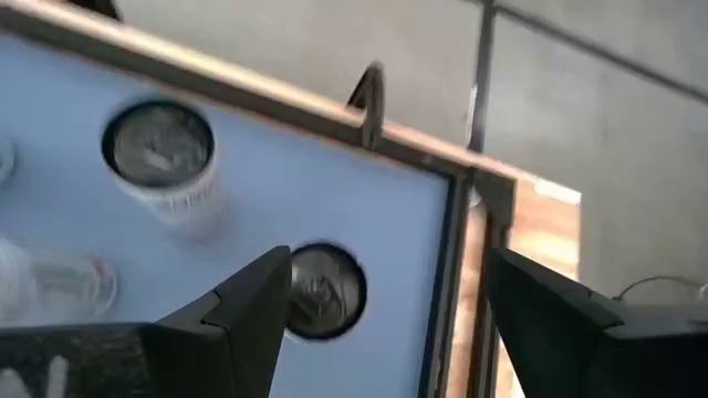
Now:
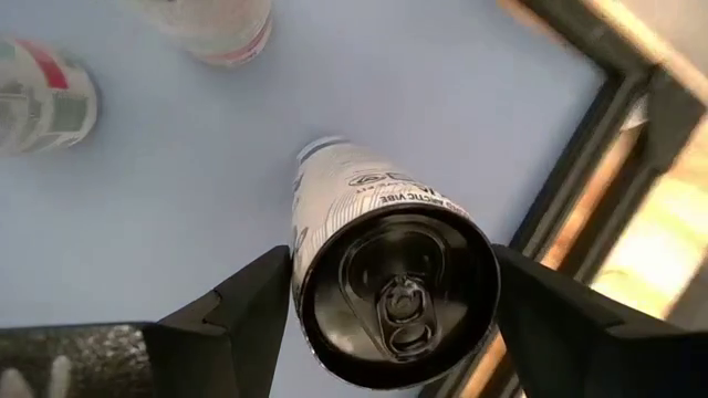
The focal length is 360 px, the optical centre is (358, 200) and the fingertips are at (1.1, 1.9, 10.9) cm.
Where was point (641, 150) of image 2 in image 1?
[488, 217]
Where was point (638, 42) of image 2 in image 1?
[455, 157]
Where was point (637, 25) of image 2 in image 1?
[451, 149]
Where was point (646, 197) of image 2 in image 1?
[507, 244]
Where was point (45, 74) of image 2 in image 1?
[95, 268]
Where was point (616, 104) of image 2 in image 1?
[458, 194]
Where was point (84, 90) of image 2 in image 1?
[112, 274]
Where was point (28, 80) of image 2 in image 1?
[88, 273]
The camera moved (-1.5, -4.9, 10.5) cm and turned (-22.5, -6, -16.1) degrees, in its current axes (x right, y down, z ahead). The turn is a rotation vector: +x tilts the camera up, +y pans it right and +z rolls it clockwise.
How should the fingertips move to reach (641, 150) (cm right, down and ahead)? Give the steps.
Same point in image 1: (488, 217)
Lens distortion: small
With the camera's turn undone = (488, 217) rotated by (22.5, 6, 16.1) degrees = (549, 116)
Shift in x = 549 - 641 = -92 px
Pixels from centre = 549 - 358 = 191 px
Depth = (focal length * move right - pixels from centre * move ahead) / shift = (360 * (-1.5) - 191 * 10.5) / (-92) = (-540 - 2005.5) / (-92) = -2545.5 / (-92) = 27.7 cm
Right of the camera ~ 22.1 cm
Down from the camera ~ -3.9 cm
Offset = (right, down, depth) - fingertips = (22.1, -3.9, 27.7) - (1.1, 1.9, 10.9) = (21.0, -5.8, 16.8) cm
Is that point where the fingertips would close? no
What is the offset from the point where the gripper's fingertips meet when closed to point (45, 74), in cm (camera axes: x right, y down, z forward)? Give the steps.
Same point in image 1: (95, 268)
Lens distortion: small
With the camera's turn undone = (95, 268) rotated by (22.5, 6, 16.1) degrees = (151, 57)
Shift in x = 151 - 45 = 106 px
Pixels from centre = 151 - 358 = -207 px
Depth = (focal length * move right - pixels from centre * move ahead) / shift = (360 * (-1.5) - (-207) * 10.5) / 106 = (-540 - (-2173.5)) / 106 = 1633.5 / 106 = 15.4 cm
Right of the camera ~ -13.6 cm
Down from the camera ~ -5.5 cm
Offset = (right, down, depth) - fingertips = (-13.6, -5.5, 15.4) - (1.1, 1.9, 10.9) = (-14.7, -7.4, 4.5) cm
Is that point where the fingertips would close? no
